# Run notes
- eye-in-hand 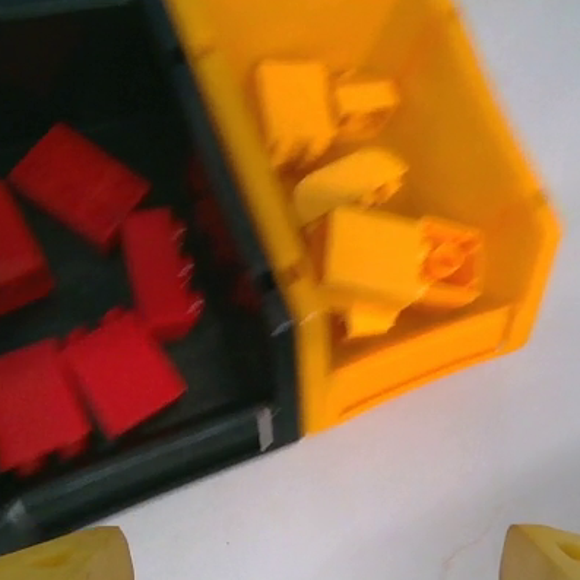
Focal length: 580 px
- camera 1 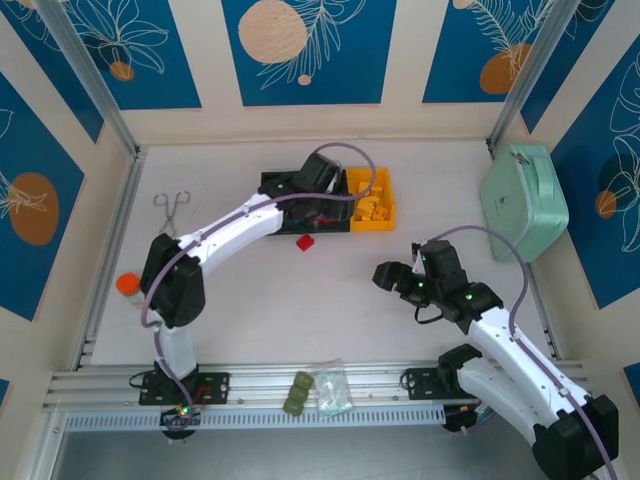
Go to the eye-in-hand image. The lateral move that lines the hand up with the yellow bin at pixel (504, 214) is 8 cm to the right.
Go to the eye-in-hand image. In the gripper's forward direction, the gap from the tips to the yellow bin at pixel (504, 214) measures 18 cm.
